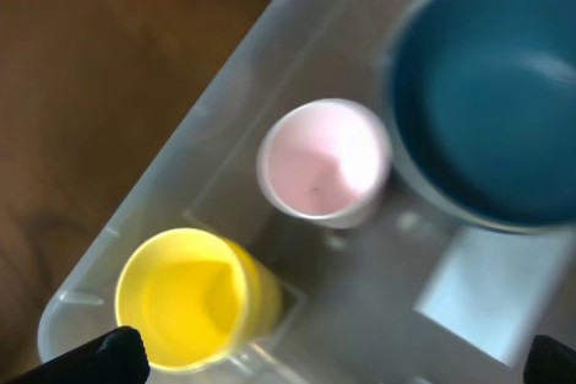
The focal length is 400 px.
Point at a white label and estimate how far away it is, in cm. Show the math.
Pixel: (494, 295)
Endpoints: (449, 248), (546, 300)
Apparent span = √((546 − 449)² + (300 − 248)²) = 110 px
True span ≈ 7.9 cm
Distance from the camera = focal length × true span ÷ apparent span = 400 × 7.9 ÷ 110 = 28.7 cm
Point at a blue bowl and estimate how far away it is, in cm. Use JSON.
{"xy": [534, 104], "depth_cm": 29.2}
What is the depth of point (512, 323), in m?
0.291
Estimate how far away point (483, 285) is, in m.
0.300
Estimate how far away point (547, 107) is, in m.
0.290
